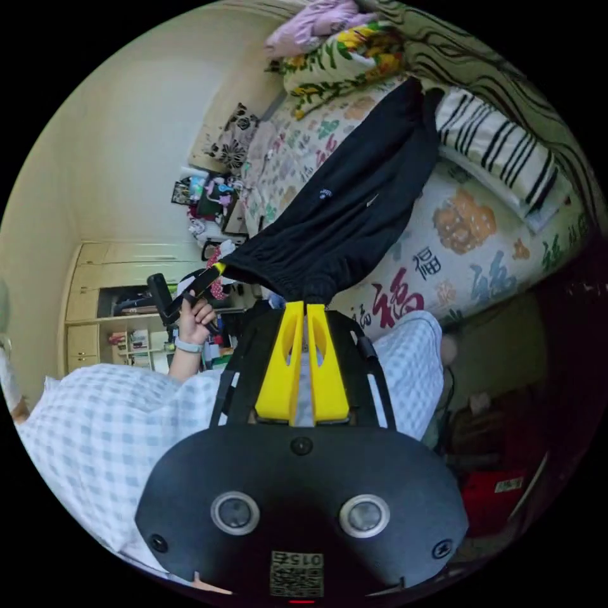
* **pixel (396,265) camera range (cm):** 47.0
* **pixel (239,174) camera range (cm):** 132.9
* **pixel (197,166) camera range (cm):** 128.8
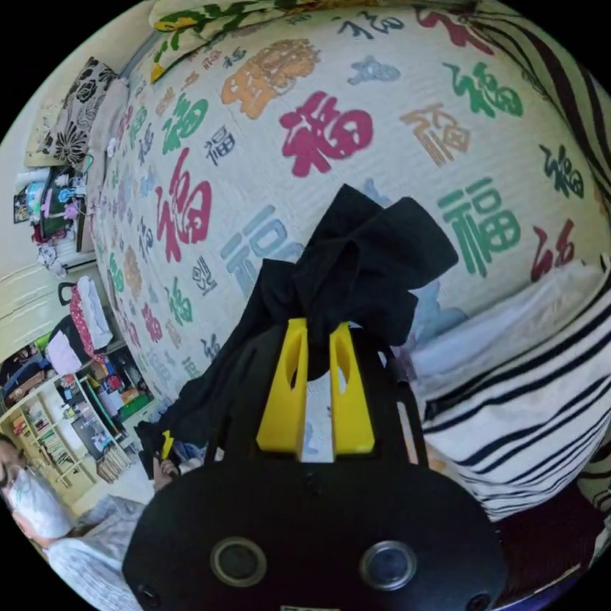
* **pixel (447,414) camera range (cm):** 11.0
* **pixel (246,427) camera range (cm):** 6.1
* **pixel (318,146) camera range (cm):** 19.8
